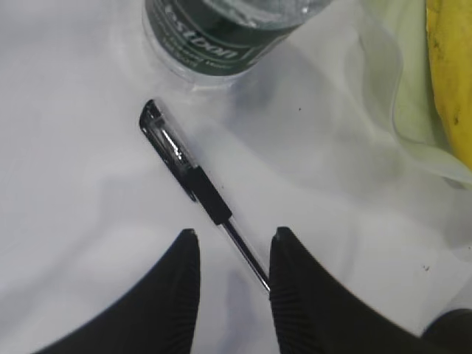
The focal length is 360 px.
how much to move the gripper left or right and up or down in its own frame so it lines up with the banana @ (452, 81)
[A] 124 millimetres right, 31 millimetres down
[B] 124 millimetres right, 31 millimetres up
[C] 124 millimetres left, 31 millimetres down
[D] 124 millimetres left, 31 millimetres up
B
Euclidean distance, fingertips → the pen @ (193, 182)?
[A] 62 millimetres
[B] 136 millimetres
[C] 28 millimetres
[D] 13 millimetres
A
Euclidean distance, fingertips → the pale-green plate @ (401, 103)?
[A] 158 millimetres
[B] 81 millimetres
A
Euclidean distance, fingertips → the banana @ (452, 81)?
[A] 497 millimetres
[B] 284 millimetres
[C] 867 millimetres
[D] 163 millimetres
D
